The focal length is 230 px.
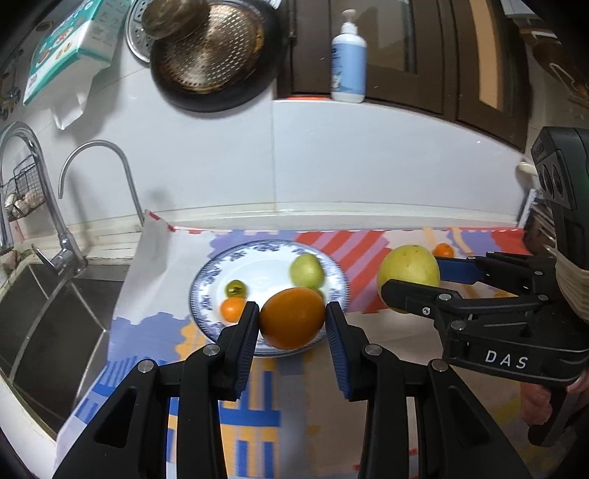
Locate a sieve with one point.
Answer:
(210, 55)

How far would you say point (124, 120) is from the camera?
28.3 cm

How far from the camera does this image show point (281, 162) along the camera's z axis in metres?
0.36

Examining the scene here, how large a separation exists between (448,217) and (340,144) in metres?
0.30

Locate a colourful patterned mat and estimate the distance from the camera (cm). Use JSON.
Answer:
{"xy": [258, 405], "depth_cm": 17.9}

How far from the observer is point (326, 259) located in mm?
347

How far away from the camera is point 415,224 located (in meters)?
0.42

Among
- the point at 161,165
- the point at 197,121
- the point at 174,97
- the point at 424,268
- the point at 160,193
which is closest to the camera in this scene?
the point at 424,268

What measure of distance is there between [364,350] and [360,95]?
1.273 feet

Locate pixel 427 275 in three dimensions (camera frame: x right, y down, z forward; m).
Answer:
(0.092, 0.017, 0.133)

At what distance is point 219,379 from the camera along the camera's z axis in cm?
6.5

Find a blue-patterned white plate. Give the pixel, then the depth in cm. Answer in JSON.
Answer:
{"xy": [214, 280], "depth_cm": 31.4}

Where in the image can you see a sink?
[48, 313]

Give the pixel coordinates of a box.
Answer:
(70,41)

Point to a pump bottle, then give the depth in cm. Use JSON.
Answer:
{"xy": [348, 59], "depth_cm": 26.1}

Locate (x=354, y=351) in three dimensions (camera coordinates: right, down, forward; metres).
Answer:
(0.024, 0.039, 0.078)

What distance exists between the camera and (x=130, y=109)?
0.27 meters

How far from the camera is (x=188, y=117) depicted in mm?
303

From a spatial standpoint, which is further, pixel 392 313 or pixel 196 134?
pixel 196 134

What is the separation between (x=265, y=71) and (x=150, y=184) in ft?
0.97

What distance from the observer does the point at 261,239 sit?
39.7 centimetres

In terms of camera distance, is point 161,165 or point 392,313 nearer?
point 392,313

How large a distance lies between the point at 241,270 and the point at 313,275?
4.56 inches
